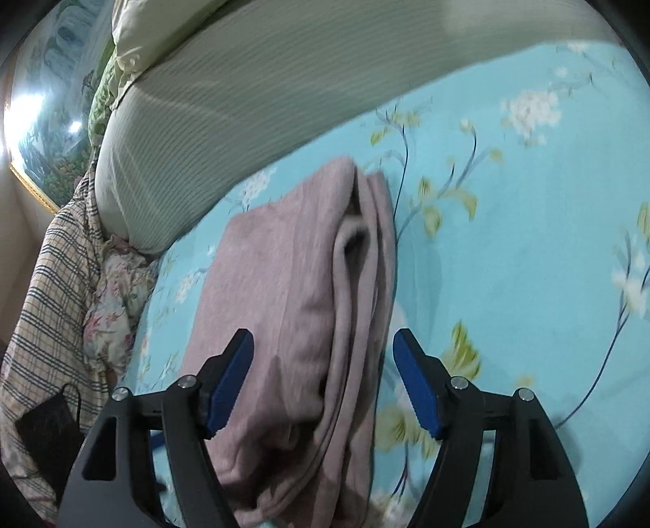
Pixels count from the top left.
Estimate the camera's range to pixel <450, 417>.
6.0 cm
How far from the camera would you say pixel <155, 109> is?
29.0 cm
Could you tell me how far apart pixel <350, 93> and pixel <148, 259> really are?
76.0 cm
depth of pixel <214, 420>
6.3 cm
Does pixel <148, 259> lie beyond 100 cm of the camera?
No
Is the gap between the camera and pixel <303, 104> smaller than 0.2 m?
No
